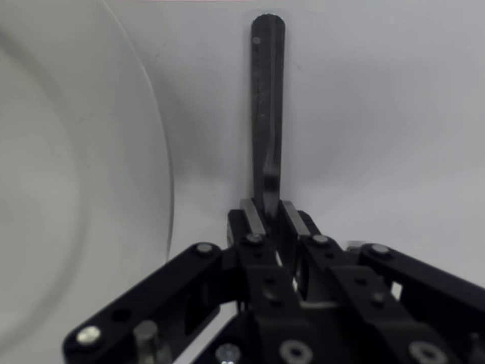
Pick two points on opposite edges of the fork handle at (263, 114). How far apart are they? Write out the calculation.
Actual span ≈ 1.4 cm
Endpoints: (250, 114), (282, 114)
Span in the image = 282 - 250 = 32 px
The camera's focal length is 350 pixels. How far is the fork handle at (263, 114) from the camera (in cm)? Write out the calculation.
Depth = focal length · actual span / span in the image = 350 · 1.4 / 32 = 15.3 cm
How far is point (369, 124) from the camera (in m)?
0.164
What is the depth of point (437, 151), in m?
0.164
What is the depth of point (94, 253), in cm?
15.9
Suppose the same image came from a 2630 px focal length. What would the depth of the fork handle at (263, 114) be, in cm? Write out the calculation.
Depth = focal length · actual span / span in the image = 2630 · 1.4 / 32 = 115.1 cm
